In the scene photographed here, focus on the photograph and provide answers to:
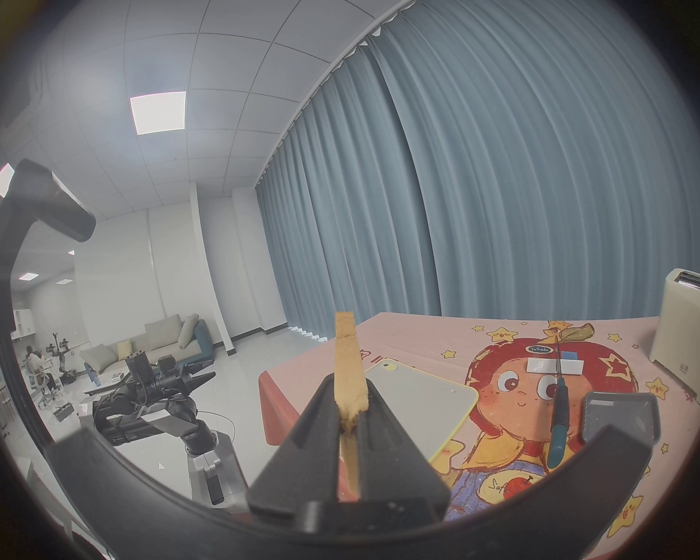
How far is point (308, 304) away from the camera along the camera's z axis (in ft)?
8.617

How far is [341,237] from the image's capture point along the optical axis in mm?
1720

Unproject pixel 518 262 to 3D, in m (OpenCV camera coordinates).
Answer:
(0.829, -0.087, 0.740)

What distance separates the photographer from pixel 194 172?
2112 millimetres

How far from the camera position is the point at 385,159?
1.163 meters

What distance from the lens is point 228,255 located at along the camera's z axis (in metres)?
3.218

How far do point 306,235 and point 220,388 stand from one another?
2041 millimetres

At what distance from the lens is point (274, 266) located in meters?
3.358

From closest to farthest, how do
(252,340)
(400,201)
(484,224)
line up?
1. (484,224)
2. (400,201)
3. (252,340)

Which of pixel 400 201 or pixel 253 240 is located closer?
pixel 400 201

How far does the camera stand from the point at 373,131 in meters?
1.149

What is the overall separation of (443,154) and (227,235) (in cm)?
373.8

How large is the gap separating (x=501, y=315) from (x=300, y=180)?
89.81 inches

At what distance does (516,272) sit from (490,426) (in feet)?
2.883

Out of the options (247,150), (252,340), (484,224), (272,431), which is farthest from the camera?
(252,340)

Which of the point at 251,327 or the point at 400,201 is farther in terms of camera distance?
the point at 251,327

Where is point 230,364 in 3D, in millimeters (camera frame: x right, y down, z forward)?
(-1675, 1182, 2255)

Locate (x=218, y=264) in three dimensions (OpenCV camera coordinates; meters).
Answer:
(-2.468, -0.297, 3.119)

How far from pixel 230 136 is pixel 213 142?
0.232 metres

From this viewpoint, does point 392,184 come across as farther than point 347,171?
No

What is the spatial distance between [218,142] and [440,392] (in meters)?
3.052

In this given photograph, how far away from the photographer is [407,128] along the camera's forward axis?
0.944 m

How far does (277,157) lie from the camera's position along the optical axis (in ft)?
7.776
